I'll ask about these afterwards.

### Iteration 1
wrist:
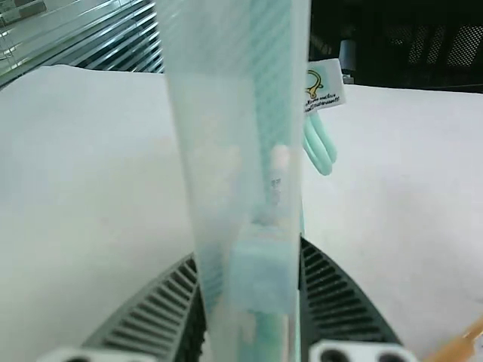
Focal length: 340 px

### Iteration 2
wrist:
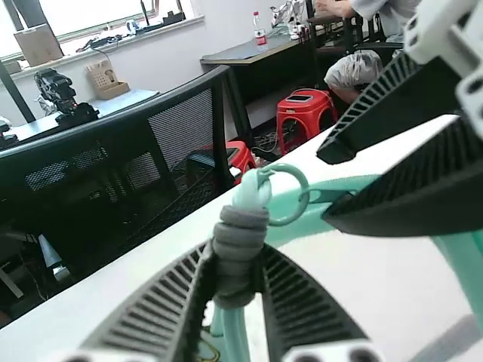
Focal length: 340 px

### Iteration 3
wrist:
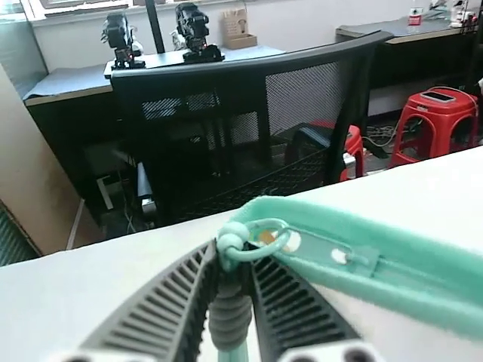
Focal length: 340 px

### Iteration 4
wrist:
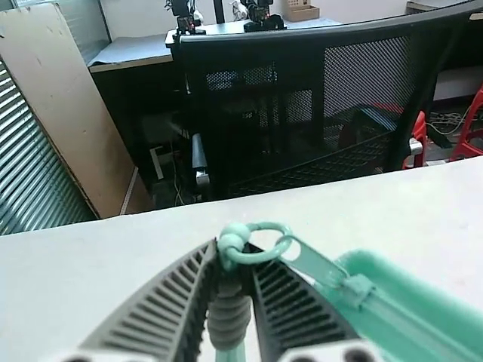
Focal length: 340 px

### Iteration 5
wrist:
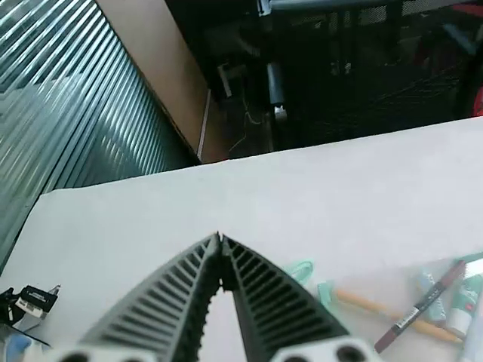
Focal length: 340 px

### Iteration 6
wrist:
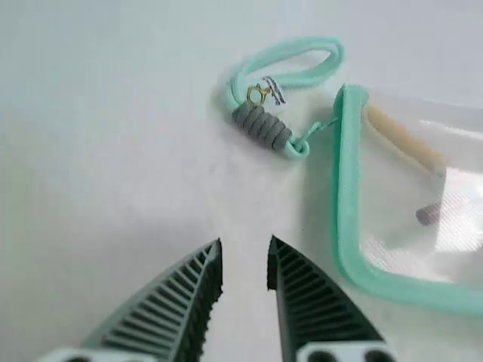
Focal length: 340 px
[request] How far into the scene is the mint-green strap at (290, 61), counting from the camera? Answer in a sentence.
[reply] The mint-green strap at (290, 61) sits about 27.5 cm away.
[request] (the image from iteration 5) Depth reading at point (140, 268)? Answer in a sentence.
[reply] It's 52.6 cm away.
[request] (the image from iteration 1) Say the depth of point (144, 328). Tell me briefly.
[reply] Estimated at 12.6 cm.
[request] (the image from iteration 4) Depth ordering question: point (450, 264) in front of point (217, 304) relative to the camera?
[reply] No.
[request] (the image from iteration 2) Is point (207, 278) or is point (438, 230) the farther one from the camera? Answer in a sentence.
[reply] The farther one is point (207, 278).
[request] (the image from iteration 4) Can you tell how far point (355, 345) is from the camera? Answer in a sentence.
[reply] It's about 7.7 cm away.
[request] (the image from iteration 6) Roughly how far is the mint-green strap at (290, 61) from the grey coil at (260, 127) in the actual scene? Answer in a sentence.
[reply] They're about 7.9 cm apart.
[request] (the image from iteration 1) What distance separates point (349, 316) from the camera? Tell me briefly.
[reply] Roughly 13.0 cm from the viewpoint.
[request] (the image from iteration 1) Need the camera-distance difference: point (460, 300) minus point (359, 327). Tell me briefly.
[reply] Looks like 9.1 cm.
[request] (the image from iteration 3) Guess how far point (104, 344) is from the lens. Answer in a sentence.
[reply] I'd say 8.0 cm.
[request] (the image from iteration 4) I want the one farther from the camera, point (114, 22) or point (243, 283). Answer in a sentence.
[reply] Point (114, 22) is further.
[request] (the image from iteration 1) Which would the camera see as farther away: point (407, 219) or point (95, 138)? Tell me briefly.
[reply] Point (95, 138), by depth.
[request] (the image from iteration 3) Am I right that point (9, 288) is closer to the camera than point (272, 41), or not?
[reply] Yes.
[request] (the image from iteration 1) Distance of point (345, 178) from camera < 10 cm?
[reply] No.
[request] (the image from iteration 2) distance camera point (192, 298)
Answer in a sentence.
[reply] It's roughly 9.8 cm from the lens.
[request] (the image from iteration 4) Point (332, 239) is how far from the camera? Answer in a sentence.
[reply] That's 35.8 cm.
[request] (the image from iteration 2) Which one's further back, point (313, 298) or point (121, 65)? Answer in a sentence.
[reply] The more distant is point (121, 65).
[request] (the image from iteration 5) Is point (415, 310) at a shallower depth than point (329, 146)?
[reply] Yes.
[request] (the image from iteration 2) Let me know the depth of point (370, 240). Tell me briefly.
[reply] About 42.1 cm from the camera.
